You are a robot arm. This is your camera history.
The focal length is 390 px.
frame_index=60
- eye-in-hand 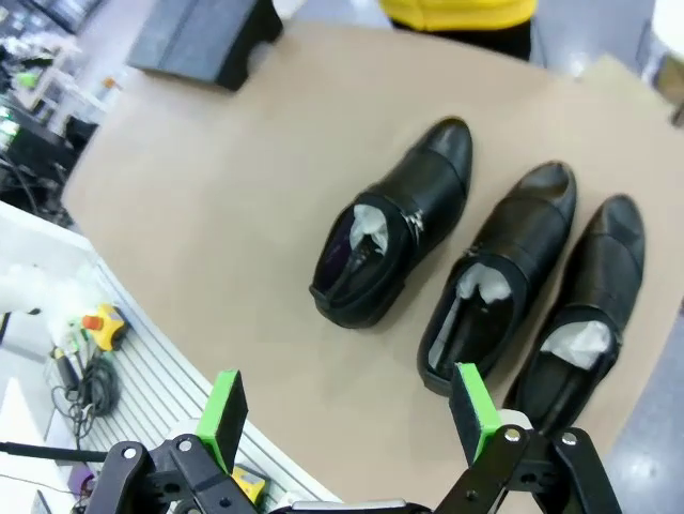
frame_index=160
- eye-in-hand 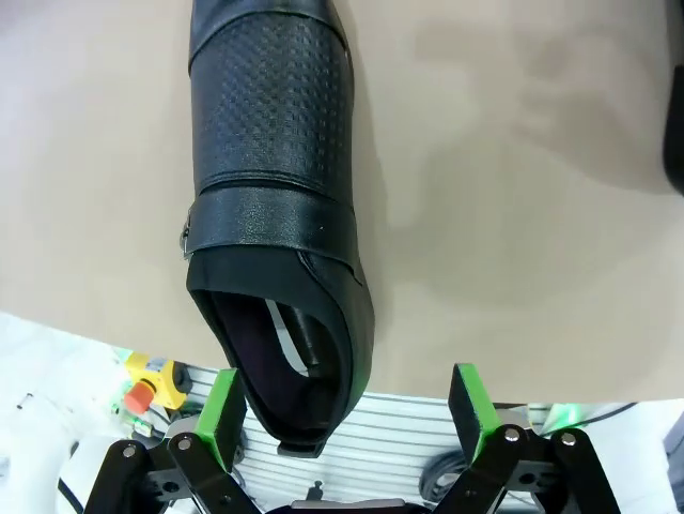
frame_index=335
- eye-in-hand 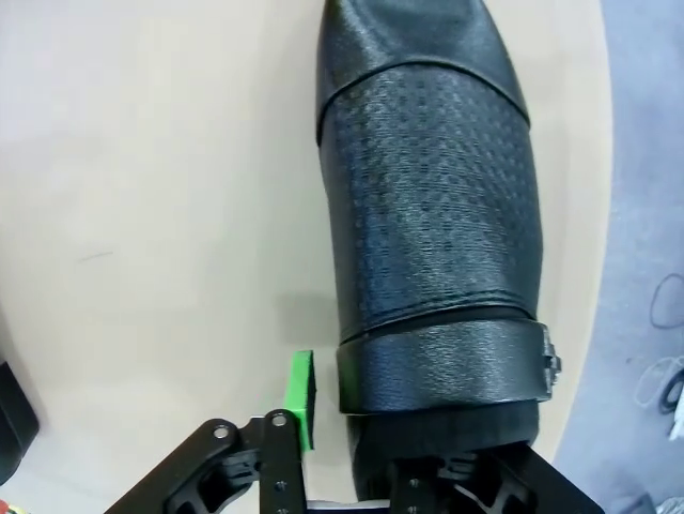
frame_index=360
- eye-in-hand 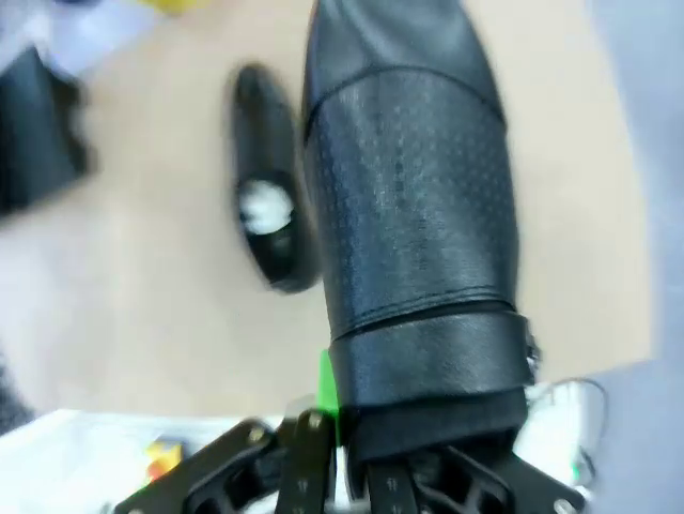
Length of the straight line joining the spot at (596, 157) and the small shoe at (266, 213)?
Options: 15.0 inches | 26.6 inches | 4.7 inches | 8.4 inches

15.0 inches

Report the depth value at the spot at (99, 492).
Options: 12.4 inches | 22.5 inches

22.5 inches

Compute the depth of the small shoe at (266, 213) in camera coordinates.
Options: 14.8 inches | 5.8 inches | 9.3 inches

14.8 inches

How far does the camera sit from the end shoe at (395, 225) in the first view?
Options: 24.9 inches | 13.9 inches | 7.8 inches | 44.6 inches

13.9 inches

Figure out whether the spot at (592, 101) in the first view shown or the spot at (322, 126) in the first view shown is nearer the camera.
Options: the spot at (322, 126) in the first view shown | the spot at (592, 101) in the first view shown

the spot at (592, 101) in the first view shown

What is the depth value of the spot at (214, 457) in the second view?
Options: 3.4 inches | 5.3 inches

3.4 inches

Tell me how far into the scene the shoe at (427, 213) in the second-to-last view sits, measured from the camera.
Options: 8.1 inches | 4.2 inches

4.2 inches

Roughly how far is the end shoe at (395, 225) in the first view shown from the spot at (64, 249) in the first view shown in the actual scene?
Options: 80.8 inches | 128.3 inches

80.8 inches

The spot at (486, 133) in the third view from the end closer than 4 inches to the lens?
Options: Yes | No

No

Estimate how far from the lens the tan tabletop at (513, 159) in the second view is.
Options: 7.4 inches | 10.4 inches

7.4 inches

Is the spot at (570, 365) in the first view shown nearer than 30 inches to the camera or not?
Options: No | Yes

Yes

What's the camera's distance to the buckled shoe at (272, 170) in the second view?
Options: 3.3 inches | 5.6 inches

5.6 inches

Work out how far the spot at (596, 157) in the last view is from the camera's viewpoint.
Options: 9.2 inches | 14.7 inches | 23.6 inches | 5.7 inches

14.7 inches

